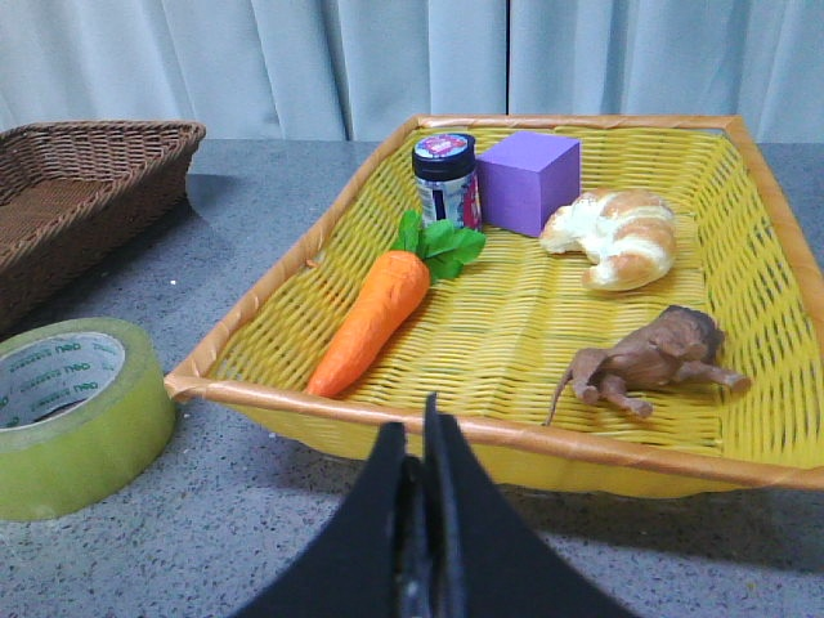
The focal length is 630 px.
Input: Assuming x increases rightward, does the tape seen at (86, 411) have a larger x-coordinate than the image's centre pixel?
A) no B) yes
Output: A
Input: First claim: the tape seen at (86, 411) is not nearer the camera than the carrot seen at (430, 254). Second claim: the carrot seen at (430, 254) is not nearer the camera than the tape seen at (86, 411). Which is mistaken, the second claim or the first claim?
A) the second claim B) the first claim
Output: B
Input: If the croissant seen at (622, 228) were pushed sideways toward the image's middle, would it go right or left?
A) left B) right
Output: A
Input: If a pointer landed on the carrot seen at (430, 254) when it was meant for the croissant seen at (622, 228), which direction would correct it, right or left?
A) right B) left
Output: A
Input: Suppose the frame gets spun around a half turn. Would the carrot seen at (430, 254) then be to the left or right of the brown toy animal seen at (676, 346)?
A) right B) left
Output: A
